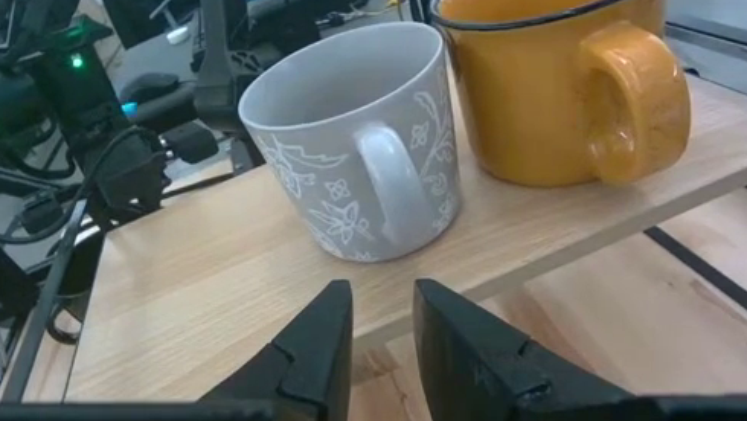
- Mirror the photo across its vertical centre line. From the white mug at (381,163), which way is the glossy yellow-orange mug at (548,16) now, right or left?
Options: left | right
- left
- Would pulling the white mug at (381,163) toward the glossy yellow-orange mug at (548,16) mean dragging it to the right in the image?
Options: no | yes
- yes
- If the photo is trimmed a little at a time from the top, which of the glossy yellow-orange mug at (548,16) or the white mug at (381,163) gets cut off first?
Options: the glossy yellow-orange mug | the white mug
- the glossy yellow-orange mug
